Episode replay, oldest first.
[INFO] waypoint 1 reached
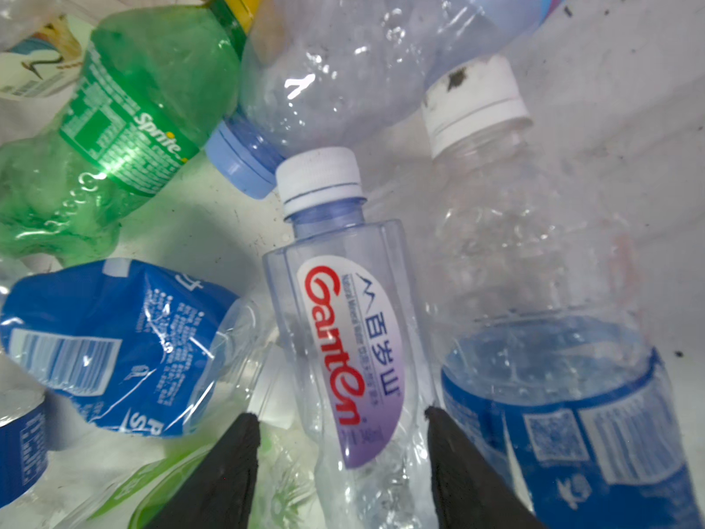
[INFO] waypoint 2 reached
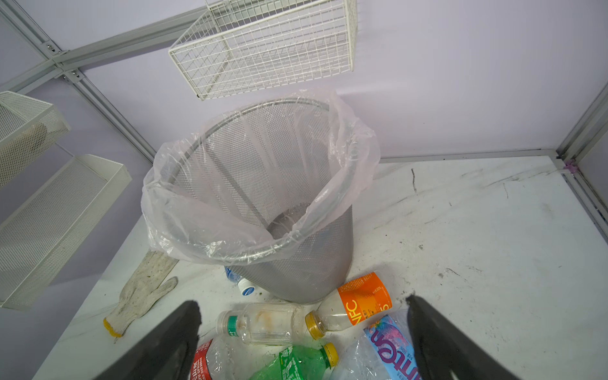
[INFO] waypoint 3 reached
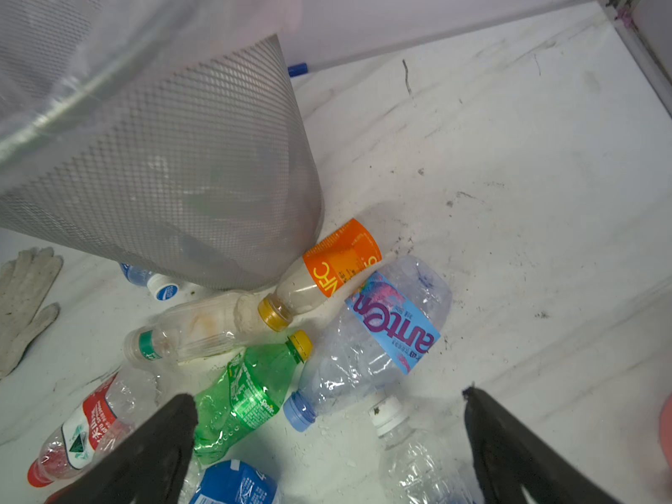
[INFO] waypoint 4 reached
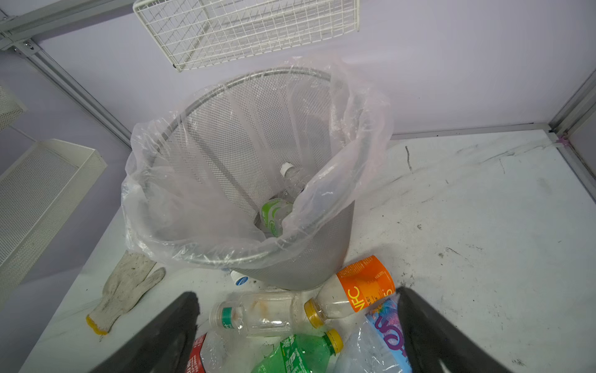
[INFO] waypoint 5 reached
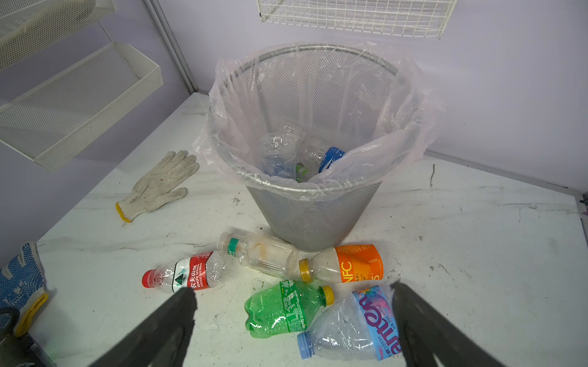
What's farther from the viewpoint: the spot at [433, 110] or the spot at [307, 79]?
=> spot at [307, 79]
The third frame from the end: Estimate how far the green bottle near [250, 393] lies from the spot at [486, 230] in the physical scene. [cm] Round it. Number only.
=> 30
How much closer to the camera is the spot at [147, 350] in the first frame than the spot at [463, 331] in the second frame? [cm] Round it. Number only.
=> 24
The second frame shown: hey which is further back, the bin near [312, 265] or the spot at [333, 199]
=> bin near [312, 265]
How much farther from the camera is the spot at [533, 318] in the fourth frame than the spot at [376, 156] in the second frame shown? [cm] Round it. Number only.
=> 5
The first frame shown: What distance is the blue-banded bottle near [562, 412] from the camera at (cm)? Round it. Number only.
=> 8
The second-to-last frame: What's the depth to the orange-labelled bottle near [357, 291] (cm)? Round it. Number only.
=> 33
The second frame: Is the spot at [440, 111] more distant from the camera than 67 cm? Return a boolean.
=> False
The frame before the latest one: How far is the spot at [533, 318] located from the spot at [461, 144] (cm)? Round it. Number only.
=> 32
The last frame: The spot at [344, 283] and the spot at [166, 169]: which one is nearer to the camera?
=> spot at [344, 283]
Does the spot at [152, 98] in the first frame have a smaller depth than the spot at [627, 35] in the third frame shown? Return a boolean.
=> True
